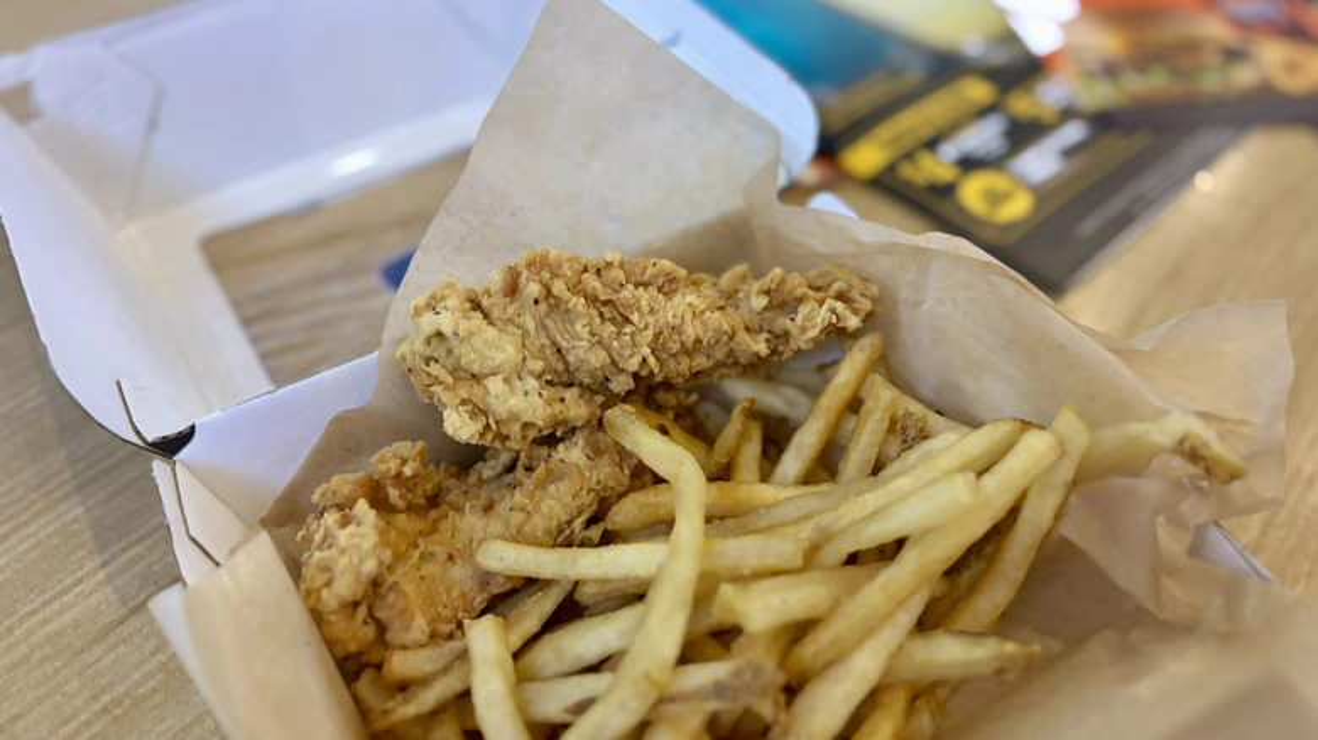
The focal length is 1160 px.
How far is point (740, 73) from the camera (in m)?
0.405
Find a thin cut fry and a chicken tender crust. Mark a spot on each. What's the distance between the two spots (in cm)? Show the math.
Thin cut fry: pixel (639, 560), depth ~ 26.4 cm
Chicken tender crust: pixel (604, 337), depth ~ 30.0 cm
Gap in the image plane ~ 5.3 cm
Depth gap = 30.0 - 26.4 = 3.6 cm
Total distance = sqrt(gap in the image plane**2 + depth gap**2) = sqrt(5.3**2 + 3.6**2) = 6.4 cm
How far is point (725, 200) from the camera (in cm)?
35.2
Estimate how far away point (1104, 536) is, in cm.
29.0
